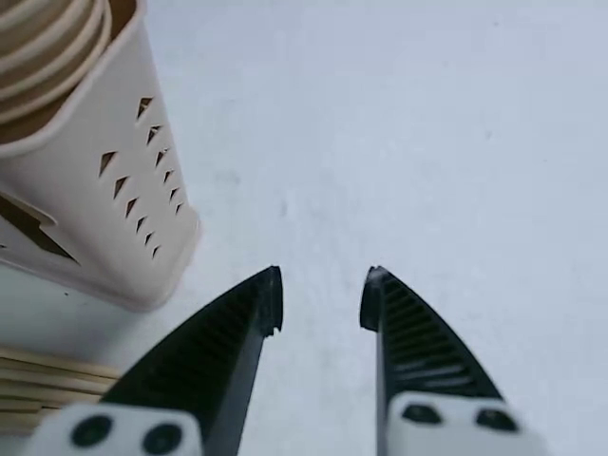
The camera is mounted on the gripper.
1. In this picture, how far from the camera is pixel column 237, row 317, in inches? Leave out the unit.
4.4
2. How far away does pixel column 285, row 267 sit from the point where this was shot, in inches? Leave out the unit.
10.6
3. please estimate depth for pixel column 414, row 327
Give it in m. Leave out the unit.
0.106
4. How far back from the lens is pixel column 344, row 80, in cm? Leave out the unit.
34.4
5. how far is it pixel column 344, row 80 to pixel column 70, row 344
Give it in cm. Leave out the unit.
26.4
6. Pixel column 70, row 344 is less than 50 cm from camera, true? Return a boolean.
true
